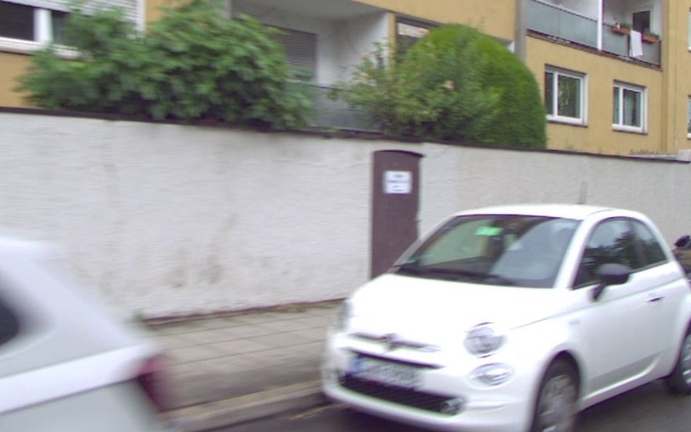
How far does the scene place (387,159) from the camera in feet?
34.9

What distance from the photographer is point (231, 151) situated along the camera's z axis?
865 cm

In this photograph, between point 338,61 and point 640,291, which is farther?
point 338,61

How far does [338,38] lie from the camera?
16591 mm

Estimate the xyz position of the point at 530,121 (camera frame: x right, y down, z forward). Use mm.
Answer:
(3167, -1578, 13826)

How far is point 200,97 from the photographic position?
8.11 m

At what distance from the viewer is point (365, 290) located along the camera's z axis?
17.8 ft

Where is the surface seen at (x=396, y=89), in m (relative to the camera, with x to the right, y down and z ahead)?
(0.68, -1.67, 10.74)

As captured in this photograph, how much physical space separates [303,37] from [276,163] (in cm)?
742

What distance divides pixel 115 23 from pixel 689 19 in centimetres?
2348

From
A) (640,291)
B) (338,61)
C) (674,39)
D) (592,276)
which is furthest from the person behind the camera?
(674,39)

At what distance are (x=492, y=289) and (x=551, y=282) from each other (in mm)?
385

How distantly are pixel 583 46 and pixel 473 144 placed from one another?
10.9 m

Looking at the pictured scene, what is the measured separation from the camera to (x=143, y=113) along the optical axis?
775 centimetres

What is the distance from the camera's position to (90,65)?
24.1 ft

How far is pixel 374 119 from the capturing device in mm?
12452

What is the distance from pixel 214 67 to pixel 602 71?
17140 mm

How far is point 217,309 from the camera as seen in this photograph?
8518 millimetres

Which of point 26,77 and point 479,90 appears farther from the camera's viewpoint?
point 479,90

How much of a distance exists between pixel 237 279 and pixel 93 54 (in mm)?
2881

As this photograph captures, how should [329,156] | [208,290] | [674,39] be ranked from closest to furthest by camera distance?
[208,290], [329,156], [674,39]

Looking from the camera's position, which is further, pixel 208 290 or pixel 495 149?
pixel 495 149

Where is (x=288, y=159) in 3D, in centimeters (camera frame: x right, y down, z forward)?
(-70, -65, 930)
